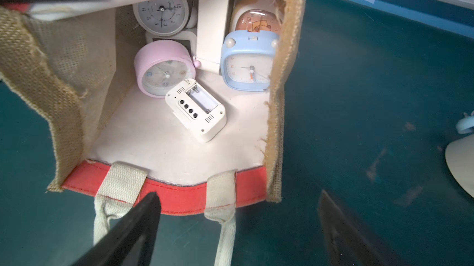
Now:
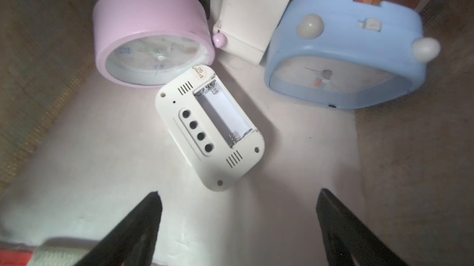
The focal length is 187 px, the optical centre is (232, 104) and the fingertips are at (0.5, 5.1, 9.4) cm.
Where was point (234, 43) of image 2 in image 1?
[204, 63]
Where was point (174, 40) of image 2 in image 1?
[173, 66]
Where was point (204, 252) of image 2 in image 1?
[198, 175]
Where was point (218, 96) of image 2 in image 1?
[199, 93]
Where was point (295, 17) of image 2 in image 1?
[225, 42]
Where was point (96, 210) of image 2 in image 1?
[138, 151]
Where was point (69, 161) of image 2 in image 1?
[124, 129]
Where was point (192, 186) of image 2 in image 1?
[189, 144]
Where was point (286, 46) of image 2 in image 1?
[223, 54]
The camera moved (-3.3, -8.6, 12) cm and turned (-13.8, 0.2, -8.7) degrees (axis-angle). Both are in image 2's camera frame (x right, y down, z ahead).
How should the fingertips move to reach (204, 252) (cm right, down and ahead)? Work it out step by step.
Match in image 1: (198, 175)
Lens distortion: small
Corrected for the turn = (198, 175) rotated by (13.8, -0.2, 8.7) degrees = (193, 122)
Parallax in y = 122 - 252 = -130 px
Pixels from centre = 122 - 104 = 18 px
Depth = (focal length * move down - pixels from centre * move ahead) / parallax = (187 * (-8.6) - 18 * 12) / (-130) = (-1608.2 - 216) / (-130) = -1824.2 / (-130) = 14.0 cm
Right of the camera ~ -2.1 cm
Down from the camera ~ 10.4 cm
From the fingertips = (right, down, depth) - fingertips = (-2.1, 10.4, 14.0) - (0.5, 5.1, 9.4) = (-2.6, 5.3, 4.6) cm
Would closing now pinch that exact spot? no
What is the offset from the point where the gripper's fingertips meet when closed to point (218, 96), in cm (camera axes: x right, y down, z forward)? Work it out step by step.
Match in image 1: (199, 93)
Lens distortion: small
Corrected for the turn = (199, 93) rotated by (13.8, -0.2, 8.7) degrees = (202, 41)
Parallax in y = 41 - 96 = -55 px
Pixels from centre = 41 - 104 = -63 px
Depth = (focal length * move down - pixels from centre * move ahead) / parallax = (187 * (-8.6) - (-63) * 12) / (-55) = (-1608.2 - (-756)) / (-55) = -852.2 / (-55) = 15.5 cm
Right of the camera = (x - centre x) * depth / focal length = (218 - 232) * 15.5 / 187 = -1.2 cm
Down from the camera = (y - centre y) * depth / focal length = (96 - 104) * 15.5 / 187 = -0.7 cm
From the fingertips = (right, down, depth) - fingertips = (-1.2, -0.7, 15.5) - (0.5, 5.1, 9.4) = (-1.7, -5.8, 6.1) cm
Would closing now pinch that exact spot? no
